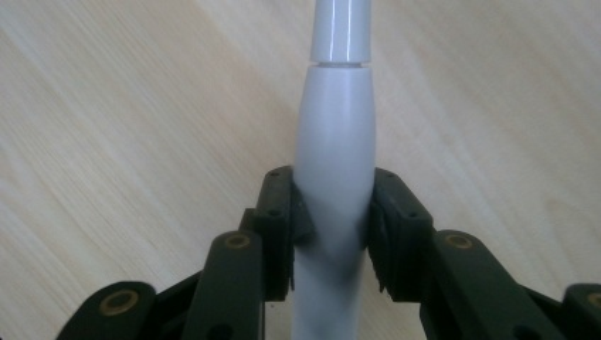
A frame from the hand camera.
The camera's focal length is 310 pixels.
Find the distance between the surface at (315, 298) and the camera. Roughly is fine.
I'd estimate 10 centimeters.
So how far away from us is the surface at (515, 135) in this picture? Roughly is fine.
I'd say 14 centimeters.
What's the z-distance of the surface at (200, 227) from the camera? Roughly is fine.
It's 15 centimeters away.
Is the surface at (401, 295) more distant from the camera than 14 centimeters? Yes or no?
no
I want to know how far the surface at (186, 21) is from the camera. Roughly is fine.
I'd say 15 centimeters.
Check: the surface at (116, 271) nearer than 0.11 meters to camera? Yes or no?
no
